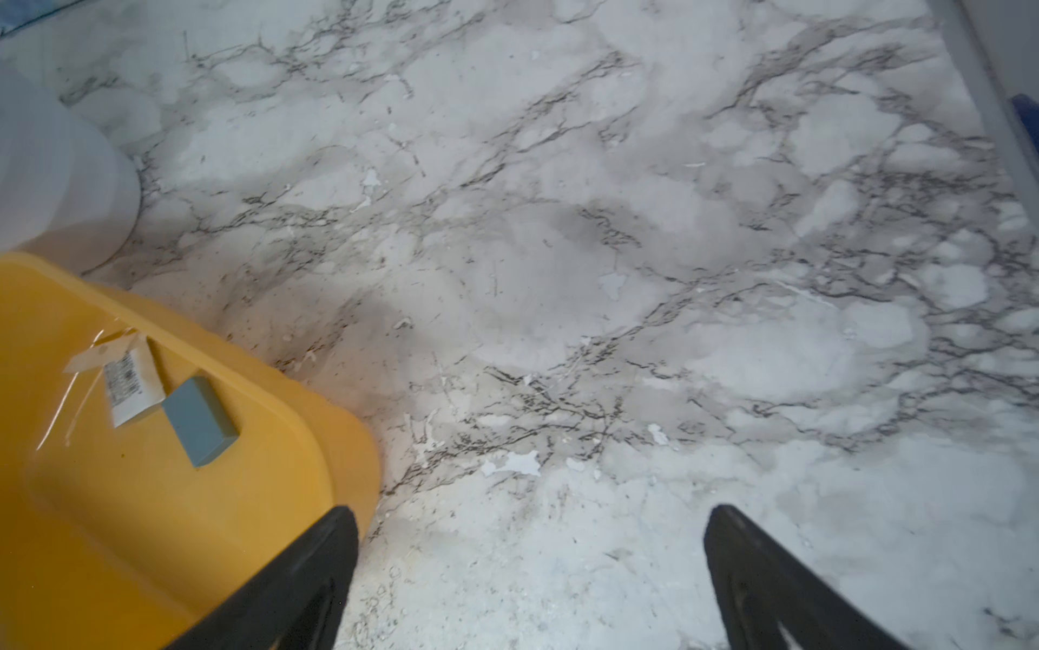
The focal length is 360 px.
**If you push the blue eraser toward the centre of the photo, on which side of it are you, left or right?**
Left

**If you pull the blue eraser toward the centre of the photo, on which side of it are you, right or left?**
Right

